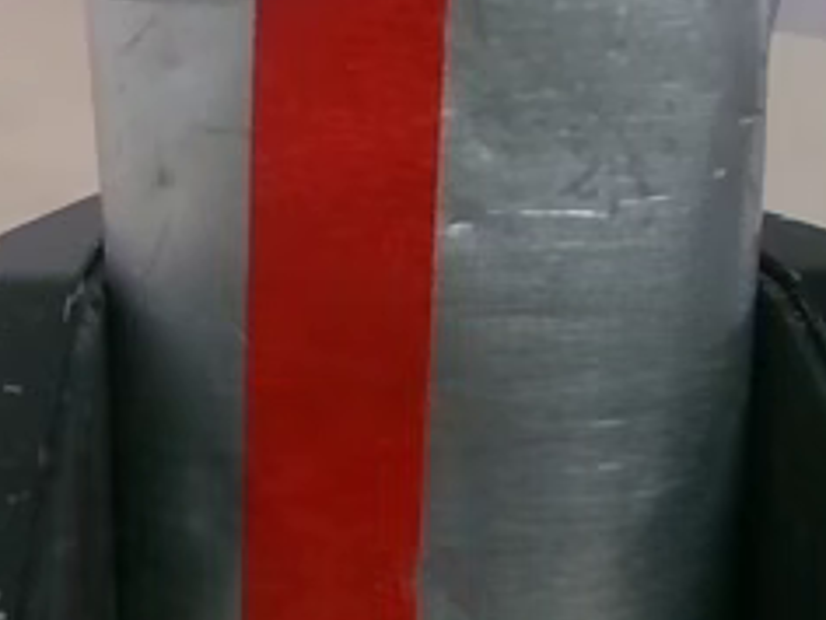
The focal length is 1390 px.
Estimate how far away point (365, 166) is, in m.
0.065
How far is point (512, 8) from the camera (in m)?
0.065
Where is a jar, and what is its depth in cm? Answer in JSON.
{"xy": [421, 331], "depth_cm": 6.7}
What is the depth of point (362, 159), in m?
0.064
